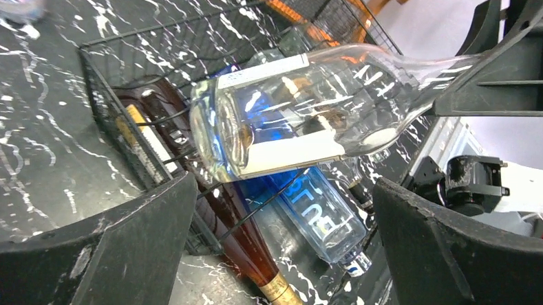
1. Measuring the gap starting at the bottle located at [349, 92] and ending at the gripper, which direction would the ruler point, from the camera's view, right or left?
left
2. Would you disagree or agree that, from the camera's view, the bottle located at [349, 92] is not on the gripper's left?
agree
